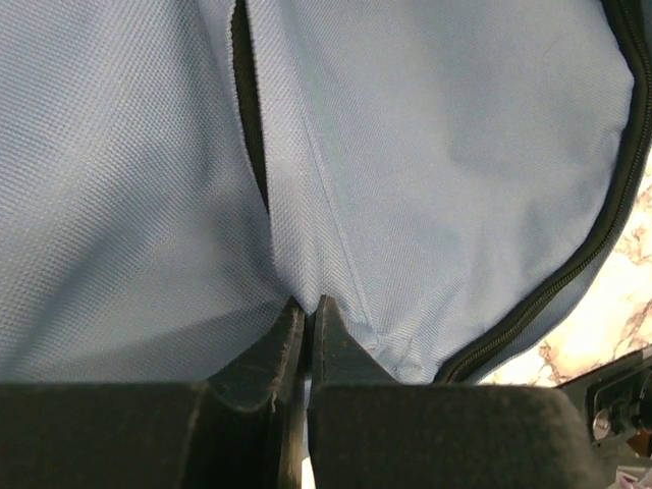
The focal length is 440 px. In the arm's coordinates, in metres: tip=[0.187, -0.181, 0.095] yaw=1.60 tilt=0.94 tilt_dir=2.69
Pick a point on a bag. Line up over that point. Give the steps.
Bag: at (170, 173)
Going straight down, the gripper lands at: (289, 297)
Error right in the image ≈ -0.041 m
Error up in the image ≈ 0.044 m
Image right, in the arm's axes = (cos(yaw), sin(yaw)) = (cos(1.60), sin(1.60)) = (-0.029, 1.000)
Image up, in the arm's axes = (-sin(yaw), cos(yaw)) = (-1.000, -0.029)
Move = error right × image right + error up × image up = -0.041 × (-0.029, 1.000) + 0.044 × (-1.000, -0.029) = (-0.043, -0.042) m
New position = tip + move = (0.187, -0.181) + (-0.043, -0.042) = (0.144, -0.223) m
Distance to move = √((-0.043)² + (-0.042)²) = 0.060 m
Already lined up (within 0.02 m)? 0.060 ≥ 0.02, so no
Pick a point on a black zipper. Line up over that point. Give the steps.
Black zipper: at (470, 359)
Going straight down, the gripper lands at: (289, 297)
Error right in the image ≈ 0.094 m
Error up in the image ≈ -0.039 m
Image right, in the arm's axes = (cos(yaw), sin(yaw)) = (cos(1.60), sin(1.60)) = (-0.029, 1.000)
Image up, in the arm's axes = (-sin(yaw), cos(yaw)) = (-1.000, -0.029)
Move = error right × image right + error up × image up = 0.094 × (-0.029, 1.000) + (-0.039) × (-1.000, -0.029) = (0.036, 0.095) m
New position = tip + move = (0.187, -0.181) + (0.036, 0.095) = (0.223, -0.086) m
Distance to move = √(0.036² + 0.095²) = 0.102 m
Already lined up (within 0.02 m)? 0.102 ≥ 0.02, so no
